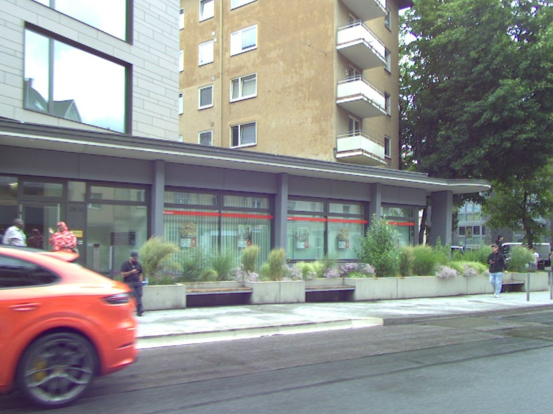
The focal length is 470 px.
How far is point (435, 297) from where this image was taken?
50.3 feet

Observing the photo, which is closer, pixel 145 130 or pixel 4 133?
pixel 4 133

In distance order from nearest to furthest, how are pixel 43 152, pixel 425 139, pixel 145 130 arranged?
pixel 43 152, pixel 145 130, pixel 425 139

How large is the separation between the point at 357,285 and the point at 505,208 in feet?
92.7

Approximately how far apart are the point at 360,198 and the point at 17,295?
1819cm

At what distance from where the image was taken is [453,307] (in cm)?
1289

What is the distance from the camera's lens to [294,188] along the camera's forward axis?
19064mm

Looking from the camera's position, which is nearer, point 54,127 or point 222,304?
point 222,304

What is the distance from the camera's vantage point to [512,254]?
21587 millimetres

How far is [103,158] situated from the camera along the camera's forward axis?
578 inches

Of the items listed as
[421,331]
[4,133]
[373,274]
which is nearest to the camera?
[421,331]

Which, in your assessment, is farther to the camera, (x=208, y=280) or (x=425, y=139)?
(x=425, y=139)

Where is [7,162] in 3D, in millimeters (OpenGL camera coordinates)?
(-7823, 1258, -13116)

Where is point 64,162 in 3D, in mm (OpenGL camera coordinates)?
(-6538, 1321, -13991)

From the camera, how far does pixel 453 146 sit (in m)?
28.9

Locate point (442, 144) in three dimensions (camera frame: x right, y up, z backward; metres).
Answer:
(10.04, 3.64, -29.66)

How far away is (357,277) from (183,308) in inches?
254

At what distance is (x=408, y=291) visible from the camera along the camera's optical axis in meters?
16.4

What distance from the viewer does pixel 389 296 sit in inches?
594

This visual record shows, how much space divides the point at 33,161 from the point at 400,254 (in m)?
12.5

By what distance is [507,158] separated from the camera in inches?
1134

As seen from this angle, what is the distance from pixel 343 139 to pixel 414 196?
14.7 feet

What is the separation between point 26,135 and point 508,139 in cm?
2469
